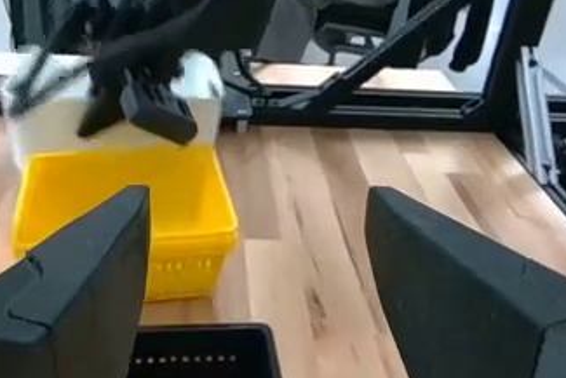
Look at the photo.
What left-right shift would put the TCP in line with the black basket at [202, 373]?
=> Left 1.9 centimetres
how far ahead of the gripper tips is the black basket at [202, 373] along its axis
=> ~16.6 centimetres
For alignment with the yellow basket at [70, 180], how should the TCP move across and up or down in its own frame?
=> Left 13.3 centimetres / down 15.5 centimetres
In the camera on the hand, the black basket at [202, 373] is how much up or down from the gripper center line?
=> Down 20.3 centimetres
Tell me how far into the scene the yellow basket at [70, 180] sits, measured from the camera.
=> ~47.0 centimetres
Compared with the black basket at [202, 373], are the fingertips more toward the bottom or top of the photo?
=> Top
